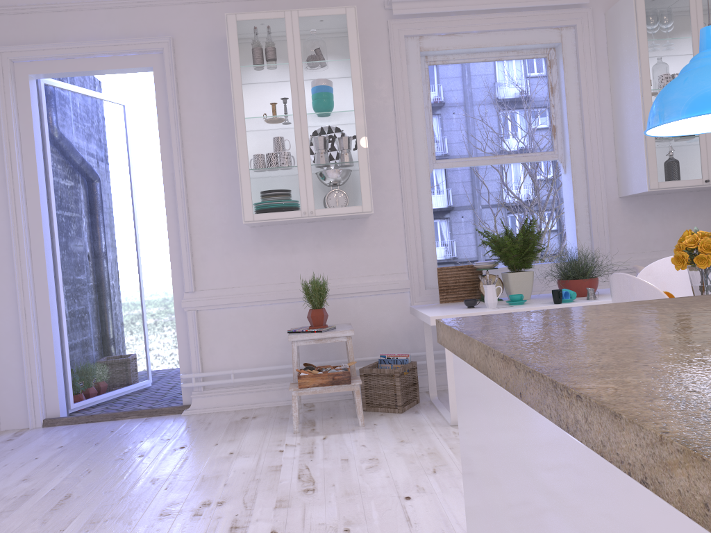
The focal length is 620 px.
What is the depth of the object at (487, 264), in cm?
393.5
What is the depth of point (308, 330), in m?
3.814
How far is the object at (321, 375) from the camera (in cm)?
359.0
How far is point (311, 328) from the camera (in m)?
3.817
